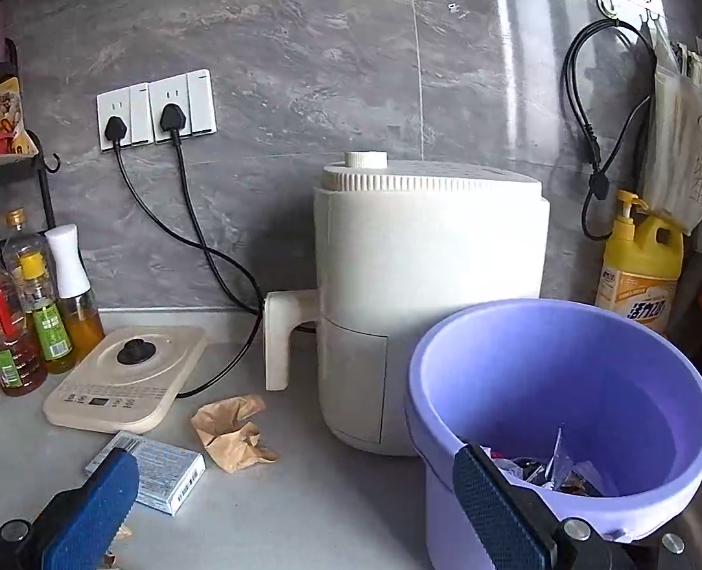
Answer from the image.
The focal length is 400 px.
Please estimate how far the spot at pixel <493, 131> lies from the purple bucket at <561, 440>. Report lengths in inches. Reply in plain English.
Around 14.7 inches.
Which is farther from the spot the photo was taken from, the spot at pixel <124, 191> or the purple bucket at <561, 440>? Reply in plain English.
The spot at pixel <124, 191>, I'd say.
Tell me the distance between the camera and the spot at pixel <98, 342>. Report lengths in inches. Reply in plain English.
I'd estimate 20.2 inches.
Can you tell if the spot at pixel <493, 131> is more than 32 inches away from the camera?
no
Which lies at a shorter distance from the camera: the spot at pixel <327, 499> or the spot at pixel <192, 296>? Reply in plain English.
I'd say the spot at pixel <327, 499>.
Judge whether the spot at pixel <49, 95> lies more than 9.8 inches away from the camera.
yes
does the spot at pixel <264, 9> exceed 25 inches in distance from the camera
no
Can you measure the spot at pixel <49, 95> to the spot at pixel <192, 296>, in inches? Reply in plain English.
Estimated: 16.1 inches.
